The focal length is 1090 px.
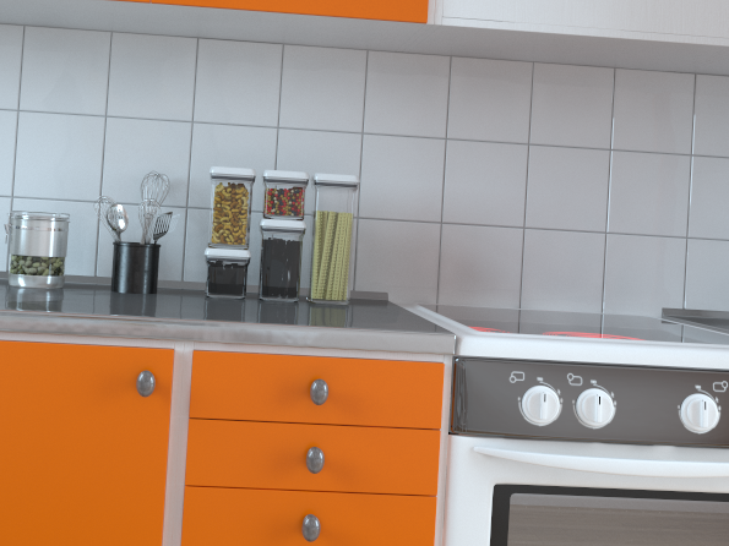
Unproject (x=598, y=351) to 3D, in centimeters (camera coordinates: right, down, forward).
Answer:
(37, 12, 178)

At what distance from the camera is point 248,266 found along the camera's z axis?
2.16m

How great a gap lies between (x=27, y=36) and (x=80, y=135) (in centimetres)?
24

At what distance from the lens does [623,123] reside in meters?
2.46

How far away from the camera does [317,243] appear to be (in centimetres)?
217

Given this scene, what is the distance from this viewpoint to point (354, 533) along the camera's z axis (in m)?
1.74

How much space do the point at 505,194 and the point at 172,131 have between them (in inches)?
29.5

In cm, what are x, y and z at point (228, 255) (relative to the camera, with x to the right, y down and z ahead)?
(-27, -4, 214)

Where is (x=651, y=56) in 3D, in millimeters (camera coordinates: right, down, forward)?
(599, -453, 2286)

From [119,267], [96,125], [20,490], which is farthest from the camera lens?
[96,125]

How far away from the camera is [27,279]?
2.09m

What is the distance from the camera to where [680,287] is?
2.50 m

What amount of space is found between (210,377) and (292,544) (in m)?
0.29

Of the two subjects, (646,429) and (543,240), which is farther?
(543,240)

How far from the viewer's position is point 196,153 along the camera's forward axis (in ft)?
7.65

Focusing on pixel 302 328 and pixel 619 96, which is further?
pixel 619 96

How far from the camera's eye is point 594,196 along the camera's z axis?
2459 millimetres

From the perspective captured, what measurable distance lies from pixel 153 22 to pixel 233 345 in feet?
2.63

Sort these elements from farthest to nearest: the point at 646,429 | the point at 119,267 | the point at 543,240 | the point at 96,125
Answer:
the point at 543,240 → the point at 96,125 → the point at 119,267 → the point at 646,429

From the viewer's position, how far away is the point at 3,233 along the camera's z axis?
7.49 ft

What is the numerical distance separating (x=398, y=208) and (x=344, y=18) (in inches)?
20.3

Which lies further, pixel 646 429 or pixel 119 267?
pixel 119 267

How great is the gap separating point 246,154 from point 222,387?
2.57 ft
